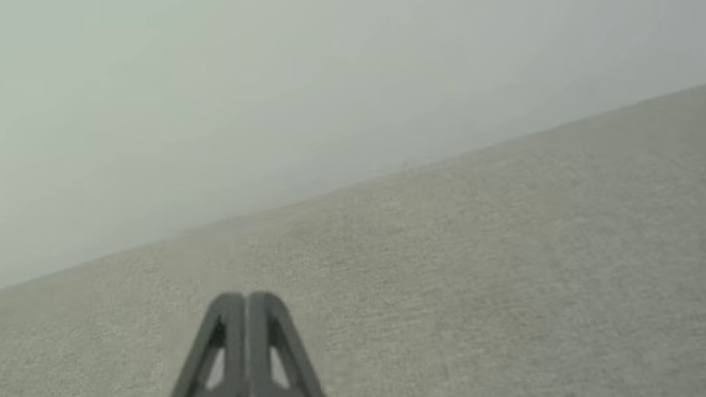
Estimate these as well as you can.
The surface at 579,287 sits 31.5 cm from the camera.
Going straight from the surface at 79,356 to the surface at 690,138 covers 41.6 cm.
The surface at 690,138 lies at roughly 42.1 cm from the camera.
